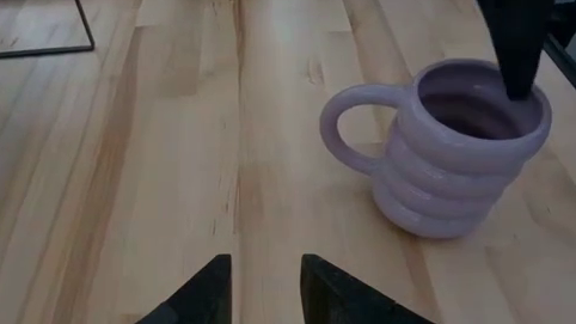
Measured from the fingertips, the pale purple ribbed mug @ (477, 145) is 0.175m away.
In the photo, the handle @ (362, 95) is found to the right of the gripper.
The gripper's vertical error to the handle @ (362, 95), expressed in its own frame, is 0.038m up.
